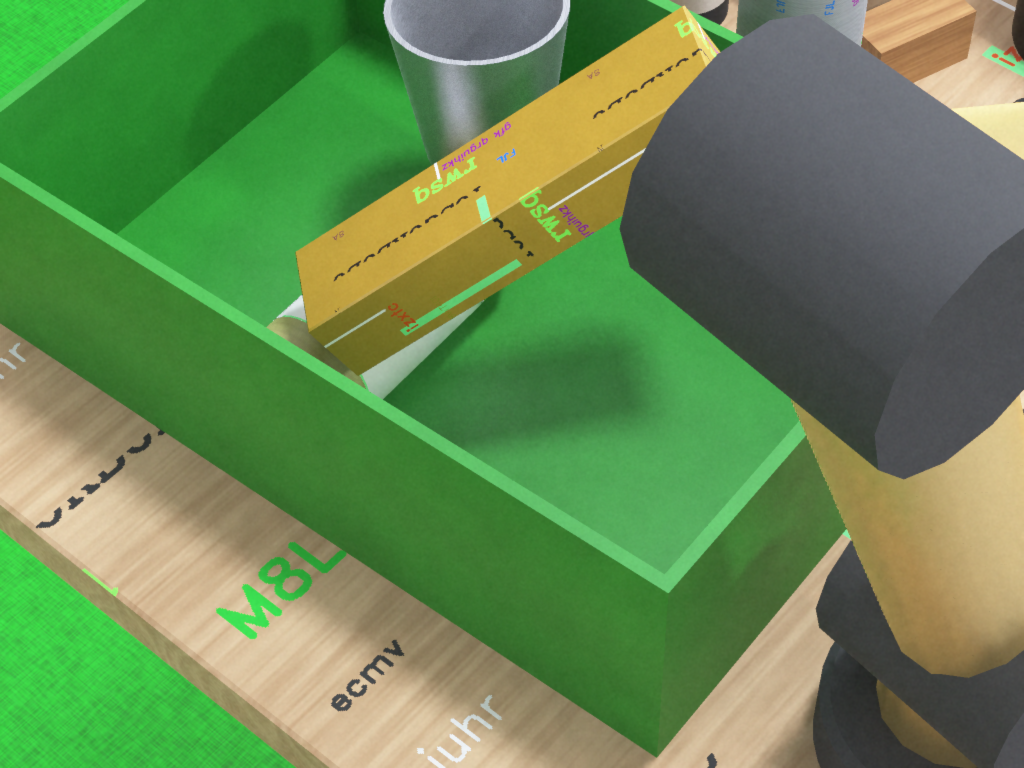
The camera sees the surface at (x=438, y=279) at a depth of 889 millimetres.
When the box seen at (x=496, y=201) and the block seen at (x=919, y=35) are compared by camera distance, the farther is the block.
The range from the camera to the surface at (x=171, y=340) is 919 millimetres.
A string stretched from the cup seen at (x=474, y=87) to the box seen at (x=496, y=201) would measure 92 millimetres.
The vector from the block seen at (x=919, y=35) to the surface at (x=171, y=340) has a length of 421 millimetres.
